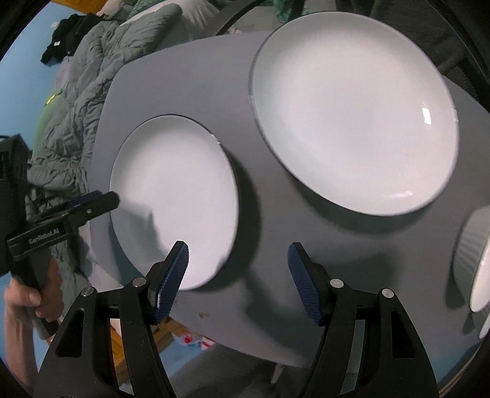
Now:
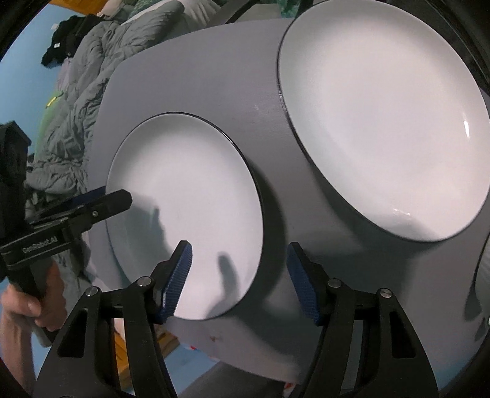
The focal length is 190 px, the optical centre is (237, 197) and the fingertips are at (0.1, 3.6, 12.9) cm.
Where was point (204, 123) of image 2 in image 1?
[196, 124]
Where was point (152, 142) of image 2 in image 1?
[150, 141]
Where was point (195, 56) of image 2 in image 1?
[188, 64]
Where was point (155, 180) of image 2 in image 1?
[151, 177]
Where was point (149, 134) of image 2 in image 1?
[148, 134]
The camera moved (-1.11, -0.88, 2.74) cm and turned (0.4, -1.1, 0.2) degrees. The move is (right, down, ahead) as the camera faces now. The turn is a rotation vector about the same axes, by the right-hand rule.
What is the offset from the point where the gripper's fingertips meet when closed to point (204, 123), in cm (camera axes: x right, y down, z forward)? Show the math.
In image 1: (196, 124)
Lens distortion: small
Without the rotation = (196, 124) rotated by (-0.4, 1.1, -0.2) degrees = (200, 126)
Disparity in x = 200 - 204 = -4 px, too small to triangulate
Depth by eye ≈ 11.5 cm
Right of the camera ≈ -2.1 cm
Down from the camera ≈ -4.8 cm
From the fingertips = (right, down, depth) - fingertips = (-2.1, -4.8, 11.5) - (0.1, 3.6, 12.9) = (-2.2, -8.4, -1.4) cm
Is that point where the fingertips would close? no
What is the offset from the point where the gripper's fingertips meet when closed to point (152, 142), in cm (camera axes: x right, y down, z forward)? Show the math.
In image 1: (150, 141)
Lens distortion: too large to triangulate
Depth by eye ≈ 13.7 cm
Right of the camera ≈ -6.8 cm
Down from the camera ≈ -4.4 cm
From the fingertips = (right, down, depth) - fingertips = (-6.8, -4.4, 13.7) - (0.1, 3.6, 12.9) = (-6.9, -8.0, 0.8) cm
Is that point where the fingertips would close? no
